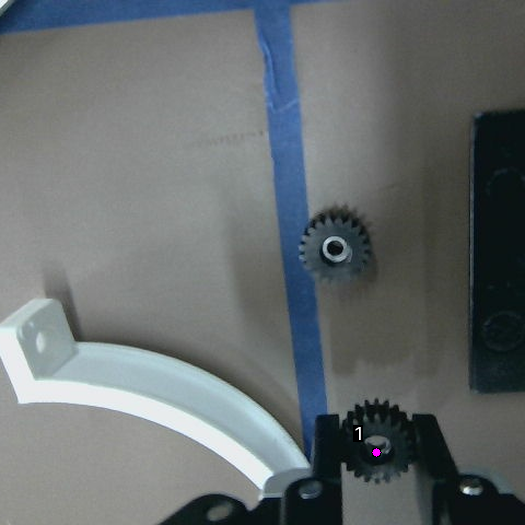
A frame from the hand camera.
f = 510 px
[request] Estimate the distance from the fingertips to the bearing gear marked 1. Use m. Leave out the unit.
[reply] 0.016
